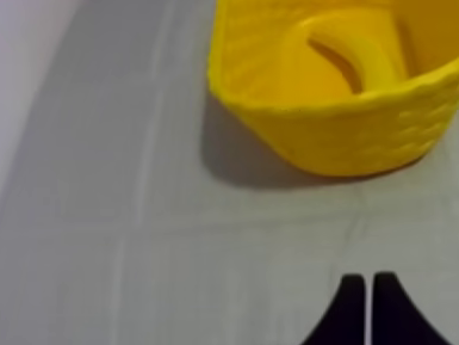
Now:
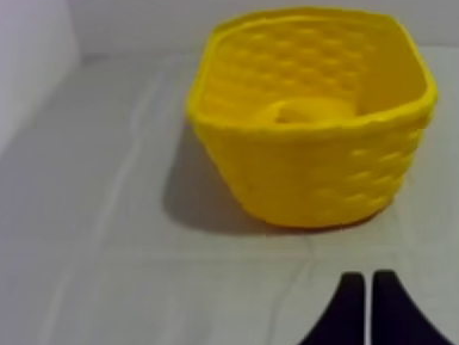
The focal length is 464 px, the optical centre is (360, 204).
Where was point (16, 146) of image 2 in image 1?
[37, 111]
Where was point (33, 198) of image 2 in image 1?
[68, 171]
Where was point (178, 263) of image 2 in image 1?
[228, 228]
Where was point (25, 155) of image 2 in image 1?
[49, 121]
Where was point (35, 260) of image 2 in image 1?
[84, 243]
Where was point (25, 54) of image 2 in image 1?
[24, 13]
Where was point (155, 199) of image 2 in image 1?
[193, 155]
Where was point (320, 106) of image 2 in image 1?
[354, 21]
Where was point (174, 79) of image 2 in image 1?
[190, 1]
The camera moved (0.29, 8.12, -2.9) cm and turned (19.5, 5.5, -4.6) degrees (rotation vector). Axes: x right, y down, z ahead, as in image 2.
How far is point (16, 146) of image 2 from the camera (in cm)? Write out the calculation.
In image 1: (37, 111)
Lens distortion: too large to triangulate
Depth by eye ≈ 47.4 cm
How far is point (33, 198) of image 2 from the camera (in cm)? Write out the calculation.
In image 1: (68, 171)
Lens distortion: too large to triangulate
Depth by eye ≈ 40.6 cm
